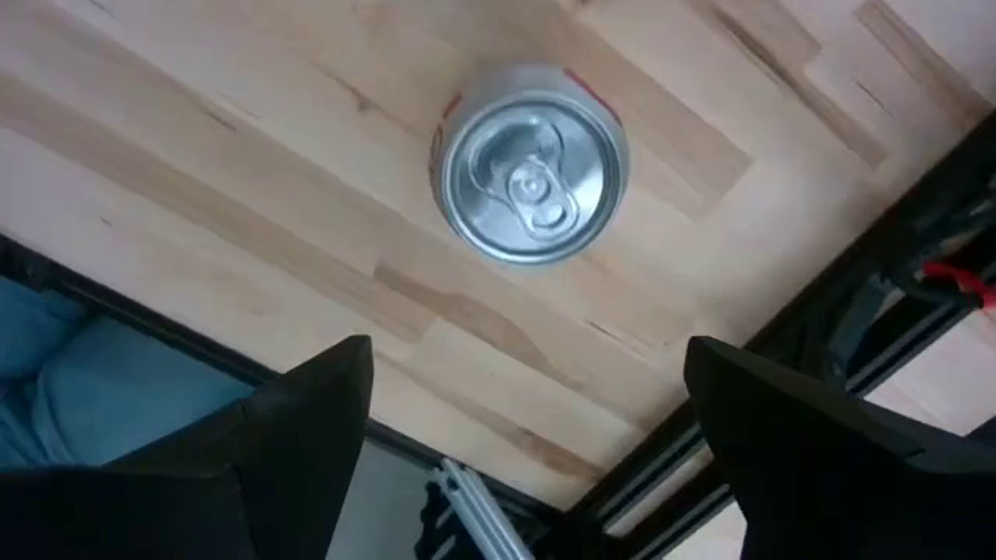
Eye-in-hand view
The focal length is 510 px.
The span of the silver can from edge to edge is 6 centimetres.
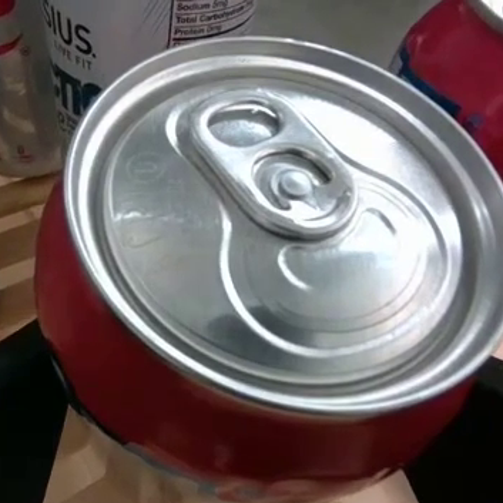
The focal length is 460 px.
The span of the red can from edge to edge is 6 centimetres.
